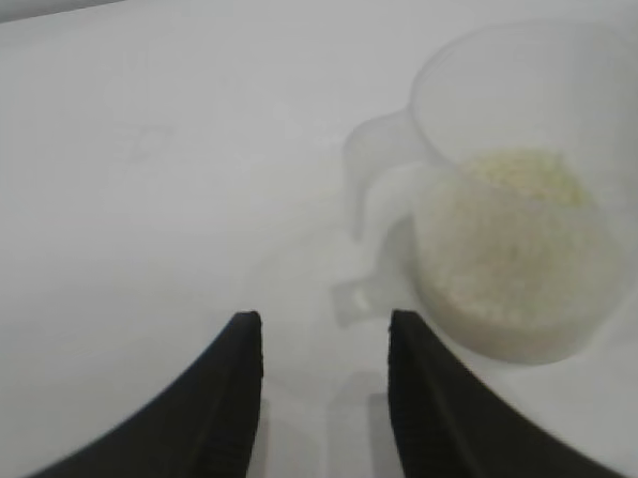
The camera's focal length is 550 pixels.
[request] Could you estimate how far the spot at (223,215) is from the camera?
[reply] Looks like 22.4 centimeters.
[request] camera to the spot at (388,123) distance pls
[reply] Close to 24.8 centimeters.
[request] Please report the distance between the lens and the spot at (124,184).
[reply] Maybe 24.4 centimeters.
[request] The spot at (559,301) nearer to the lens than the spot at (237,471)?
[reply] No.
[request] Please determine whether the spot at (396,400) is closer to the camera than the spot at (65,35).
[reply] Yes.
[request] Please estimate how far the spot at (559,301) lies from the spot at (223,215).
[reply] roughly 12.8 centimeters
